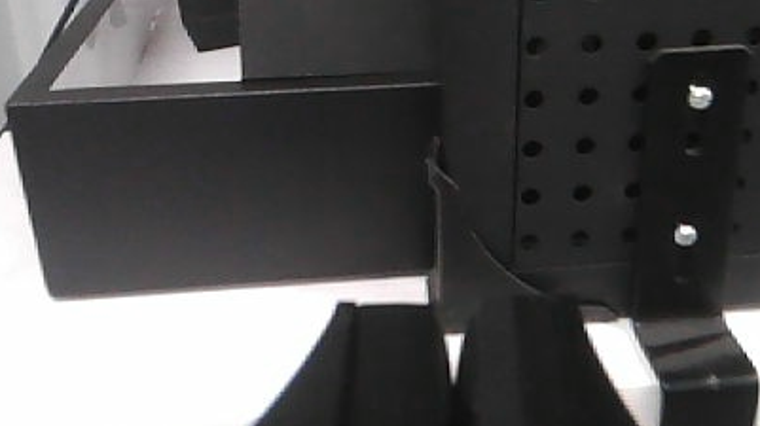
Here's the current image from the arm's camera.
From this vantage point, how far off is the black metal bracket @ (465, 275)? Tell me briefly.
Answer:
It's roughly 11.4 inches from the lens.
